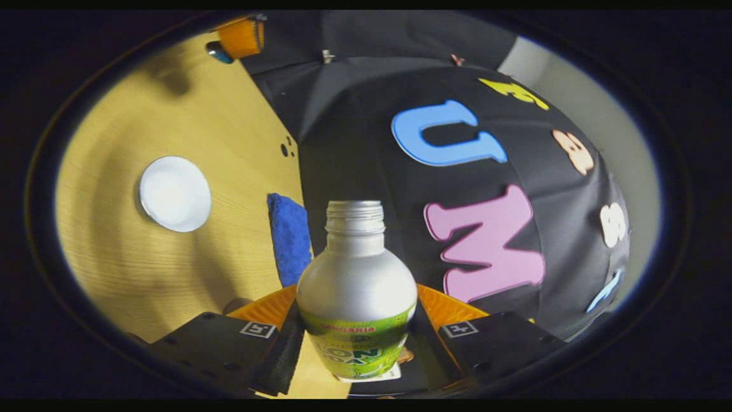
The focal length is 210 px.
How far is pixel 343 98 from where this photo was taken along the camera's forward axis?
1.876 feet

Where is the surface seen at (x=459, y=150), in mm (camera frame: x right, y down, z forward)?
(265, -179, 508)

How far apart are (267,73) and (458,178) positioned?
2.219ft

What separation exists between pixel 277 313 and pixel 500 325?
11.6 cm

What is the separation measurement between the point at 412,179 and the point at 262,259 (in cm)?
42.4

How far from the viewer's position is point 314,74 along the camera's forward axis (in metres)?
0.533

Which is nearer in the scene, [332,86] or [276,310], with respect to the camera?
[276,310]

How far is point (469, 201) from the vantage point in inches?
18.82

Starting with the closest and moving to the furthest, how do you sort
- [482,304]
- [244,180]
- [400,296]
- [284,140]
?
[400,296], [244,180], [482,304], [284,140]

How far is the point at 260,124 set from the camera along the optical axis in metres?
0.406

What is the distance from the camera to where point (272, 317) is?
8.3 centimetres

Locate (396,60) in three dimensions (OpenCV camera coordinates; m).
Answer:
(0.108, -0.543, 0.488)

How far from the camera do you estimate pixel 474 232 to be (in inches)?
18.01

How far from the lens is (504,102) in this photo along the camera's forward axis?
470 millimetres

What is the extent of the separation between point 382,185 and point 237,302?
18.26 inches

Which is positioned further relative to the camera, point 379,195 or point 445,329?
point 379,195

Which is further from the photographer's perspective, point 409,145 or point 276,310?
point 409,145

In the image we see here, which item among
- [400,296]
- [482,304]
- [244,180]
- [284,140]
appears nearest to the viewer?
[400,296]

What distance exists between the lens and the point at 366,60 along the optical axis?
19.54 inches

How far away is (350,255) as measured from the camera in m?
0.098

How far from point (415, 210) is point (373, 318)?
452mm

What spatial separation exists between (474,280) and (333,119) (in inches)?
26.96

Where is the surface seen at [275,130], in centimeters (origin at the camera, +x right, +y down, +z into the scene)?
(-25.5, -24.8, 49.4)
